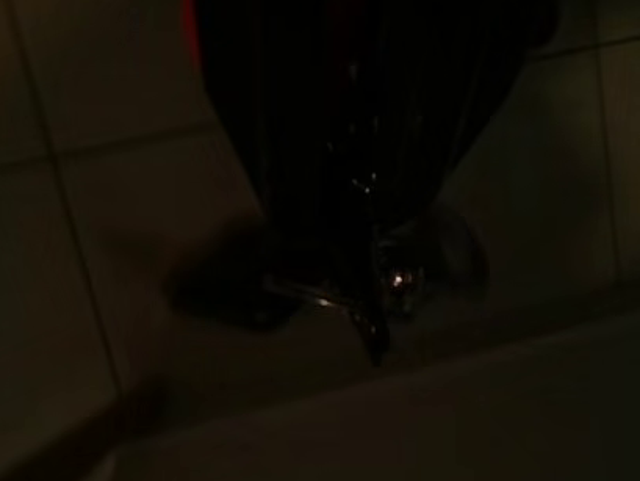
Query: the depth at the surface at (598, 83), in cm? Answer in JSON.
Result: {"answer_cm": 78.1}
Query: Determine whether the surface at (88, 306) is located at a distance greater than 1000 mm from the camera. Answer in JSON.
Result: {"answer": false}
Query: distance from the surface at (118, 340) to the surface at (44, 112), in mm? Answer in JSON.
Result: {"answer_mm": 249}
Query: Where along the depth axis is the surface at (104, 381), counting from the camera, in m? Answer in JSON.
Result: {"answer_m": 0.680}
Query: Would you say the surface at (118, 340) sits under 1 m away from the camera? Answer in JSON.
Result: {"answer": true}
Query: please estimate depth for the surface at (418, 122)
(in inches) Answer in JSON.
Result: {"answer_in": 3.0}
